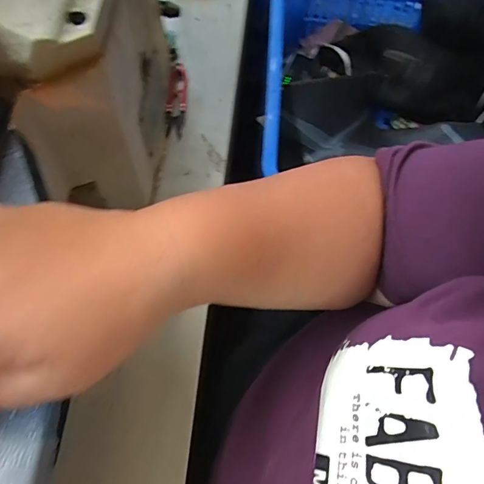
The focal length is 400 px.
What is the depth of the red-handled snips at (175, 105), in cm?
47.0
